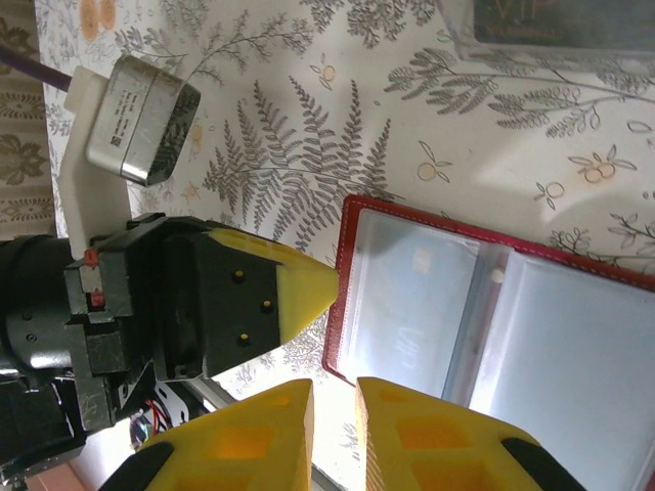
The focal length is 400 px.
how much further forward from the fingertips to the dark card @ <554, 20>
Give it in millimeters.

85

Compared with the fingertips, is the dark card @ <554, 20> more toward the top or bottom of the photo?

top

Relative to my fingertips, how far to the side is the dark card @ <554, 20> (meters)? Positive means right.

0.076

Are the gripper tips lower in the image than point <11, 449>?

no

